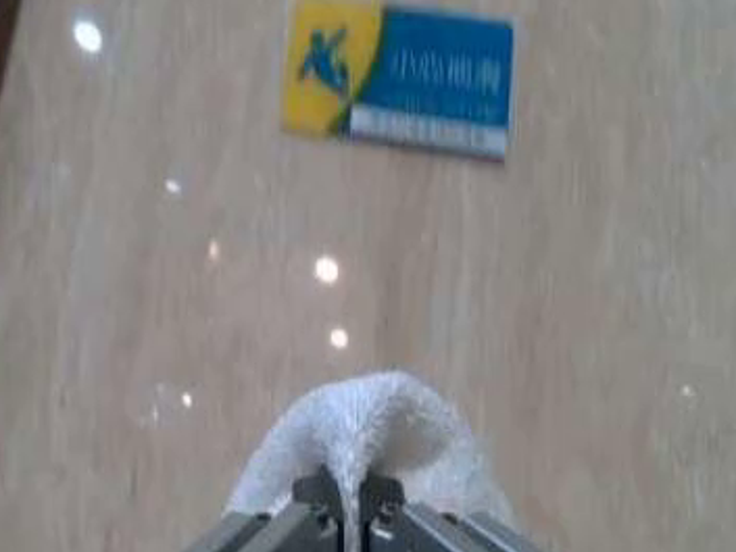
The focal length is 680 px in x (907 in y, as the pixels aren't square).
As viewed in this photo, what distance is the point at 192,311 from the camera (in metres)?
0.326

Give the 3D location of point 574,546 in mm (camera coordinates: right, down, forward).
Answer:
(91, 90, 307)

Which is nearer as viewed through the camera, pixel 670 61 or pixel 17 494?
pixel 17 494

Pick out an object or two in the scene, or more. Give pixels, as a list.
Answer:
- towel [372,425]

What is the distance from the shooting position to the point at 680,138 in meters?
0.346

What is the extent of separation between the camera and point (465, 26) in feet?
1.160

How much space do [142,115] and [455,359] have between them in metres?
0.186

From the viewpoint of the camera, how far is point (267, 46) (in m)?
0.354

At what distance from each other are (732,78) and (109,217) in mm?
319

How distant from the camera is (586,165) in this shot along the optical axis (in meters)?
0.342

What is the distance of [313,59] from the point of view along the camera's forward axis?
13.75 inches

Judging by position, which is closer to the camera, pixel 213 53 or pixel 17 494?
pixel 17 494

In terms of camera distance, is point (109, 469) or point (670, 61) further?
point (670, 61)

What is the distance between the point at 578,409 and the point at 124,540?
0.215 metres

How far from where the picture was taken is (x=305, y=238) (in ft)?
1.093

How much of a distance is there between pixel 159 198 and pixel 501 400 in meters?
0.184

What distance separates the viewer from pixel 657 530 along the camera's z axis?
0.309m

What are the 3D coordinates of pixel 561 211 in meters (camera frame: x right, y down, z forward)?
(0.094, -0.024, 0.337)
